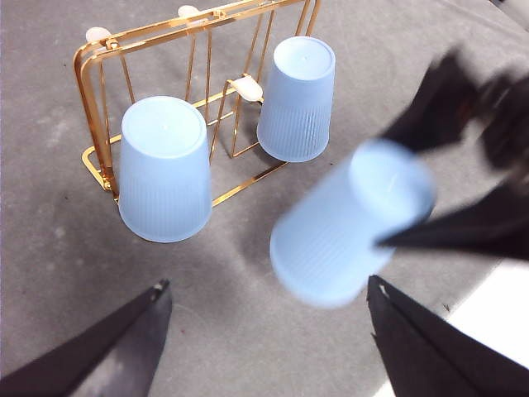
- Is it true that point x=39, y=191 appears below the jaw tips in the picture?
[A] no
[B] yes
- A
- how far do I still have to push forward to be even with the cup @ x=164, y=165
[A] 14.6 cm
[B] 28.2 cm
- A
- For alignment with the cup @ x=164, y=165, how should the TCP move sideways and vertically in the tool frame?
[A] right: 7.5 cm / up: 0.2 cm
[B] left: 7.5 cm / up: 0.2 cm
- B
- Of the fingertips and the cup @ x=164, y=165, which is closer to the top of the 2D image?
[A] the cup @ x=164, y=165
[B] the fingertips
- A
